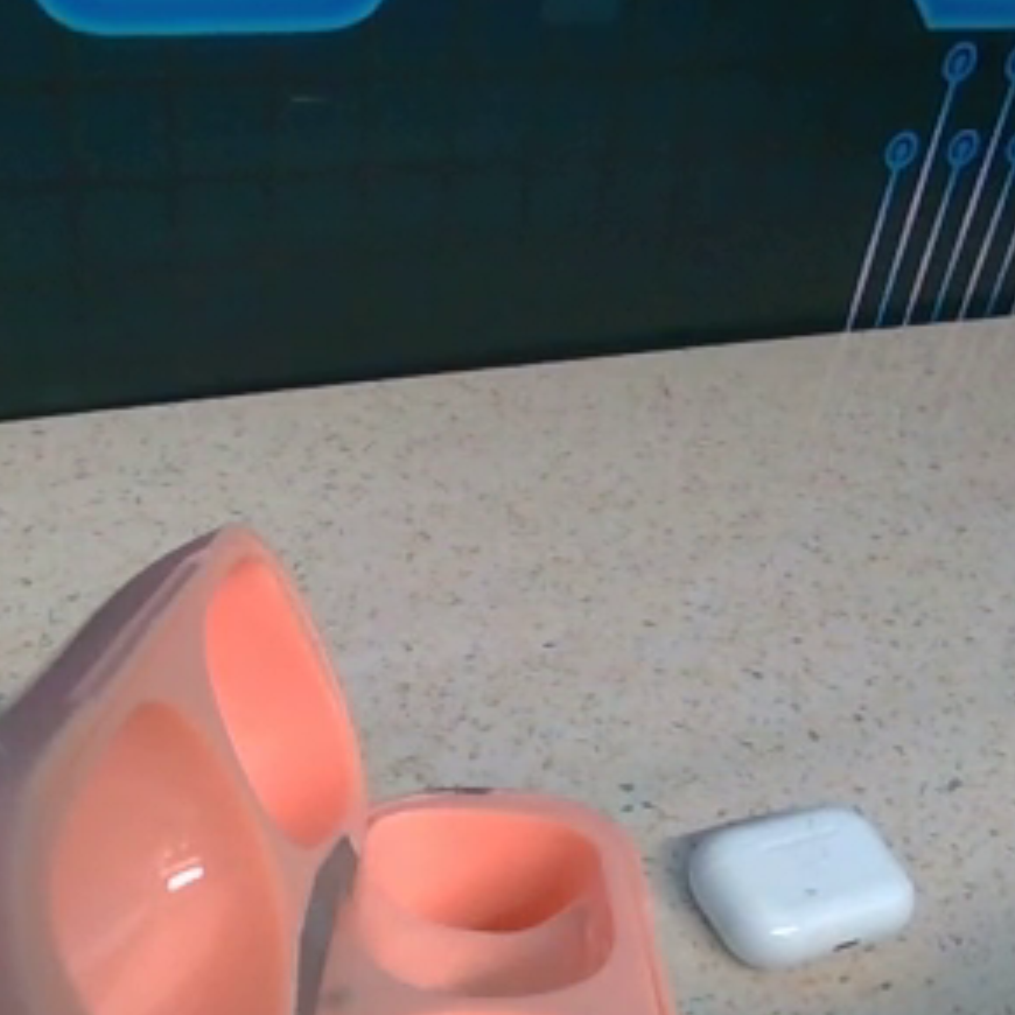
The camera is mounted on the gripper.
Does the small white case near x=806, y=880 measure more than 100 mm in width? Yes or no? no
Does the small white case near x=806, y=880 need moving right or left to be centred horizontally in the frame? left
